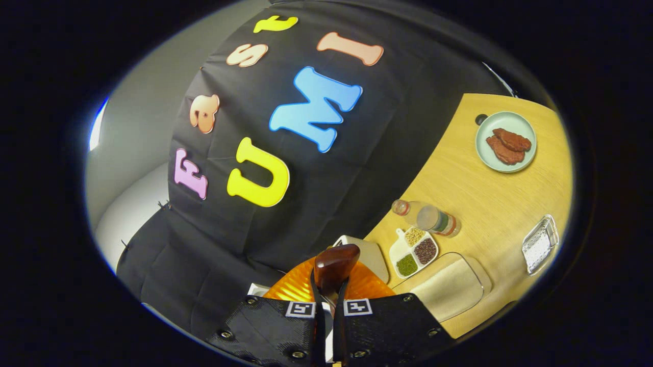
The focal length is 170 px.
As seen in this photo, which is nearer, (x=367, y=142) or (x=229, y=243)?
(x=367, y=142)

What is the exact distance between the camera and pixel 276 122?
570mm

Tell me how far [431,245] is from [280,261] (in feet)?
2.533

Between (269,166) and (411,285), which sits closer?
(411,285)

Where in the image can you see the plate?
(482, 152)

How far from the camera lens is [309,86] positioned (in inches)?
19.88

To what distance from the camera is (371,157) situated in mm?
607

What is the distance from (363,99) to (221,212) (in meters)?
0.905

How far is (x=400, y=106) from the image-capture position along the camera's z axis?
50.2 centimetres

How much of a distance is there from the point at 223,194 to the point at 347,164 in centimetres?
62.7

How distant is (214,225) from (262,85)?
841mm

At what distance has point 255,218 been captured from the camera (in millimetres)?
752

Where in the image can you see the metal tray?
(538,244)

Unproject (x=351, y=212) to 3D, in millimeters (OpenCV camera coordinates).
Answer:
(109, 131, 716)

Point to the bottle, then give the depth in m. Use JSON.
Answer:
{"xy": [429, 219], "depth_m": 0.264}

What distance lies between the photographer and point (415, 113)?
0.504 m

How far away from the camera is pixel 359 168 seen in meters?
0.631

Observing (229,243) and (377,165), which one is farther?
(229,243)

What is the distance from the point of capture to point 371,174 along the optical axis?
2.088 feet

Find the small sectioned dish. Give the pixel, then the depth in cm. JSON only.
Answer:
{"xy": [413, 249], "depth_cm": 39.8}

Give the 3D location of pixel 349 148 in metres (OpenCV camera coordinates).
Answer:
(0.083, -0.166, 0.600)
